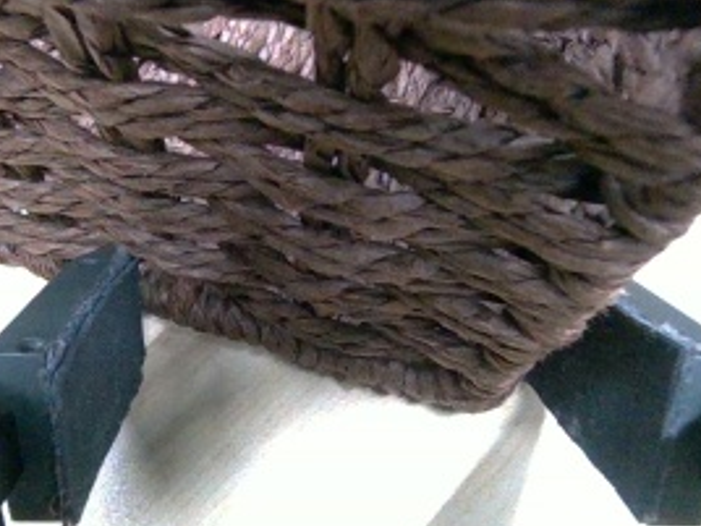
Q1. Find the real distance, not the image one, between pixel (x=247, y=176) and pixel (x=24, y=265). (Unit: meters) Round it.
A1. 0.05

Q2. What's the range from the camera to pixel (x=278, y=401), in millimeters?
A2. 103

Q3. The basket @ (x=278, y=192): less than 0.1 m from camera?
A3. Yes

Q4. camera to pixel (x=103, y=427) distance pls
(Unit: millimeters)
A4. 69

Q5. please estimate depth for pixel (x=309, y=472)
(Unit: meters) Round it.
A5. 0.10

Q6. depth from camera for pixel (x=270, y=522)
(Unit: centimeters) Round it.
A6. 9

